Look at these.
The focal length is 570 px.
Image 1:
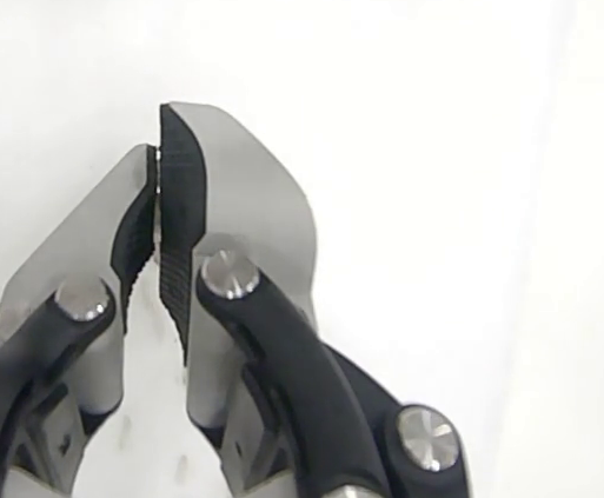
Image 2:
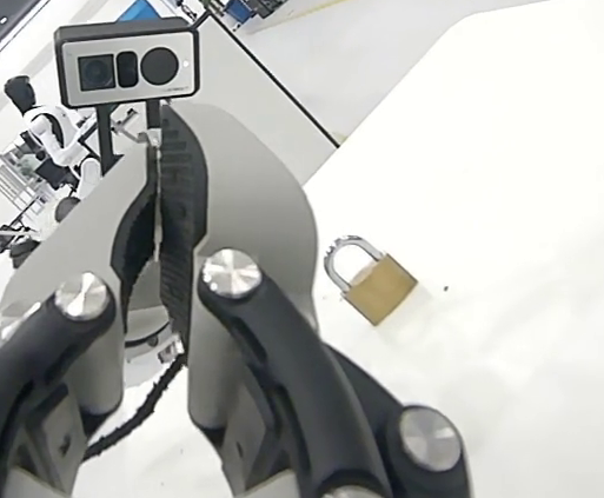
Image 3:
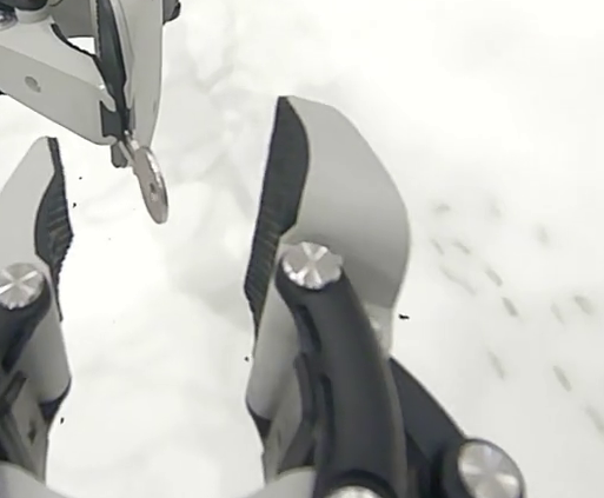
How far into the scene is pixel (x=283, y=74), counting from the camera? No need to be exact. 33 centimetres
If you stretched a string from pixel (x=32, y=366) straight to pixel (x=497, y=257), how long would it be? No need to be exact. 22 centimetres
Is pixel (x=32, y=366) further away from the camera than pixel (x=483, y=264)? no
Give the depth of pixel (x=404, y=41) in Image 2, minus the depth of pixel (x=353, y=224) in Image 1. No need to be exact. 289 centimetres
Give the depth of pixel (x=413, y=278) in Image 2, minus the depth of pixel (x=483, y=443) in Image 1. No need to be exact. 16 centimetres
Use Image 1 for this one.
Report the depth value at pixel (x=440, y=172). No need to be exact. 26 centimetres
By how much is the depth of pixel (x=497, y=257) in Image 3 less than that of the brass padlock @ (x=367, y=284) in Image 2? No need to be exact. 17 centimetres
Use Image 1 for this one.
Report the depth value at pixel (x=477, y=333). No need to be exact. 27 centimetres
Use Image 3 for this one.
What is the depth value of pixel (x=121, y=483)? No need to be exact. 28 centimetres
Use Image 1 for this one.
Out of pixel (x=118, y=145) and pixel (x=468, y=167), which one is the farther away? pixel (x=468, y=167)
